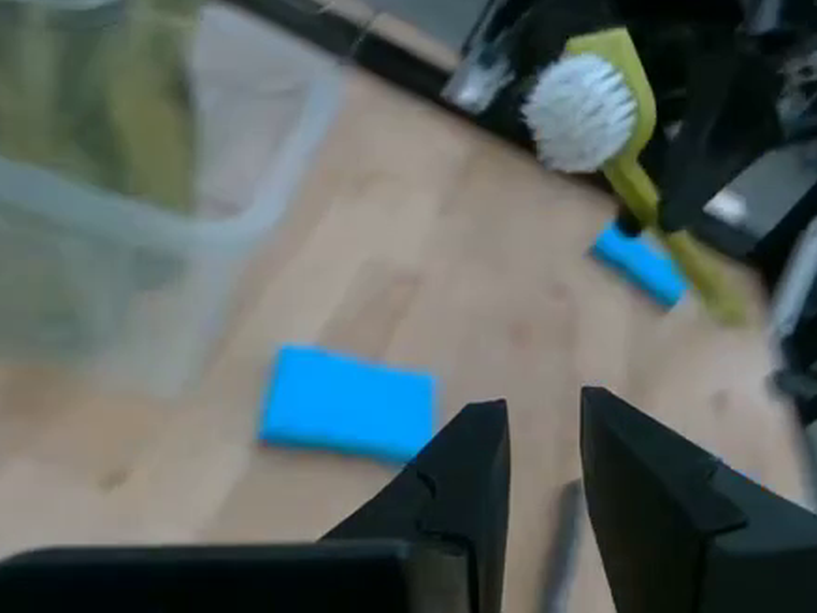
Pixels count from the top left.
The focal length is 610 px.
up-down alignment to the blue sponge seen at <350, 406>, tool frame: down 12.7 centimeters
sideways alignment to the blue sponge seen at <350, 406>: left 9.0 centimeters
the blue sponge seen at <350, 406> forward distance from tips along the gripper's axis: 22.3 centimeters
